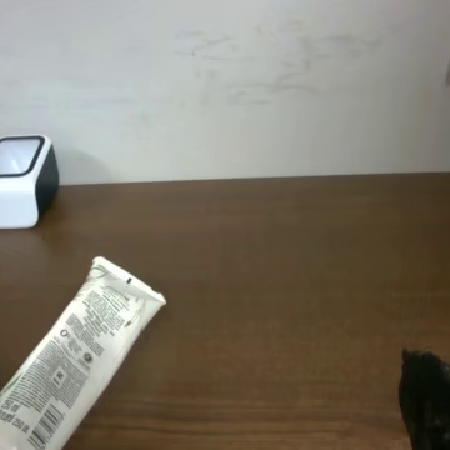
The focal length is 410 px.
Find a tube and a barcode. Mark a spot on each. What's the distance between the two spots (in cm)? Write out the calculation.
Tube: pixel (51, 391), depth ~ 25.3 cm
Barcode: pixel (46, 426), depth ~ 23.9 cm
Difference in the image plane ~ 1.5 cm
Depth difference = 25.3 - 23.9 = 1.4 cm
Distance = sqrt(difference in the image plane**2 + depth difference**2) = sqrt(1.5**2 + 1.4**2) = 2.1 cm
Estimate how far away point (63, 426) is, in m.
0.25
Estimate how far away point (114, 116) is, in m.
0.59
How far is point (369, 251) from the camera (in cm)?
43.7
